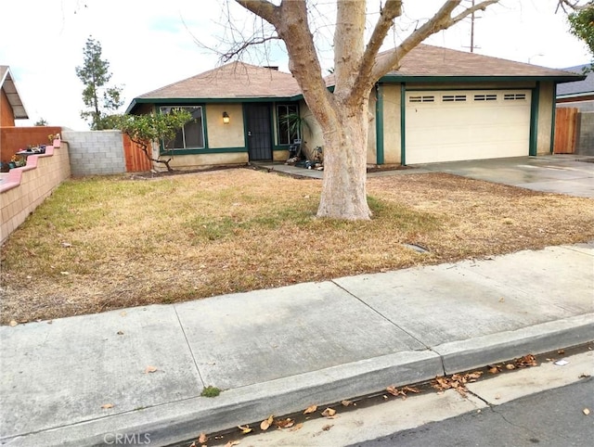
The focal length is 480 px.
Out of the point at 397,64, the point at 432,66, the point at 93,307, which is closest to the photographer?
the point at 93,307

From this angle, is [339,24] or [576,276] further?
[339,24]

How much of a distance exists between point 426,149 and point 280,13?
1094cm

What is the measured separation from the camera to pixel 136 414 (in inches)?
112

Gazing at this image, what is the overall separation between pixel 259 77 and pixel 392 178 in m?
11.2

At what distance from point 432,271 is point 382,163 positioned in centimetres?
1057

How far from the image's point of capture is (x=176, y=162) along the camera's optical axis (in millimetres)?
18047

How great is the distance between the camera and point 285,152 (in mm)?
20031

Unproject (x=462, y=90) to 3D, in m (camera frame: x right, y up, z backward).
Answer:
(5.76, 4.63, -16.59)

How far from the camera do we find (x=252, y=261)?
573cm

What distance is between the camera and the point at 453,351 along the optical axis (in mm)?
3555

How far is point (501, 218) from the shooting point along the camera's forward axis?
7.86m

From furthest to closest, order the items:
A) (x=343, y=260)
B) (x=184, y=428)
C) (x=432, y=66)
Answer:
(x=432, y=66) → (x=343, y=260) → (x=184, y=428)

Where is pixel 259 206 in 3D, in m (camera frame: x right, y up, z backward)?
(-0.72, 0.33, -9.12)

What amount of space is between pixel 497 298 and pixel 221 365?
277 cm

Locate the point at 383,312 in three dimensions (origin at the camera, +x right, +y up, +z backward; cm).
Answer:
(78, -80, -431)

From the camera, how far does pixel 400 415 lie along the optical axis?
9.91ft

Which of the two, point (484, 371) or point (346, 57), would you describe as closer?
point (484, 371)

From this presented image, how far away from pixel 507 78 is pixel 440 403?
51.8ft

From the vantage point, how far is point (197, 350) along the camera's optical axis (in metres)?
3.65

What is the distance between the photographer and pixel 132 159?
1866 centimetres

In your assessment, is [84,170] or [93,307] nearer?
[93,307]

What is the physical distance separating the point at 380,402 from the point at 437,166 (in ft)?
44.1
